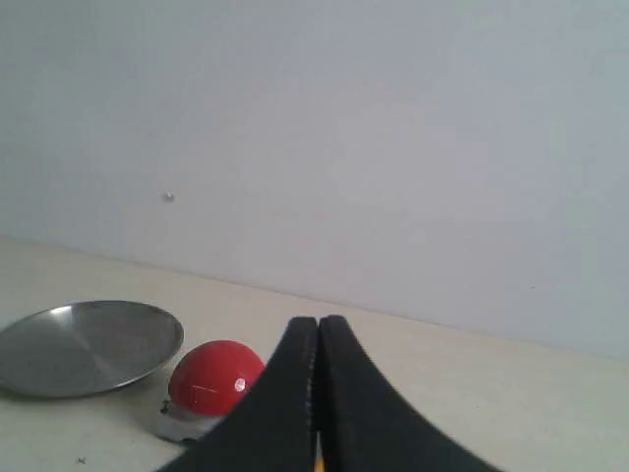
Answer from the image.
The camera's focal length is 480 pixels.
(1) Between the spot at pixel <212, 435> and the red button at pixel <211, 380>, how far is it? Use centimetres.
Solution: Roughly 38.2 centimetres.
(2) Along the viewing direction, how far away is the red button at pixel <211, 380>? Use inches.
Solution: I'd say 16.8 inches.
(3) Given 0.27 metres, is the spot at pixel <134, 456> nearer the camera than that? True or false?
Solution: False.
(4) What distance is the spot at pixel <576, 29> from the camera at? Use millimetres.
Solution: 572 millimetres, roughly.
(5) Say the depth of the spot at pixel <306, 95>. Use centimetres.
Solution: The depth is 69.4 centimetres.
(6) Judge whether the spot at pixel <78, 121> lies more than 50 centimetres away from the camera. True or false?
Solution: True.
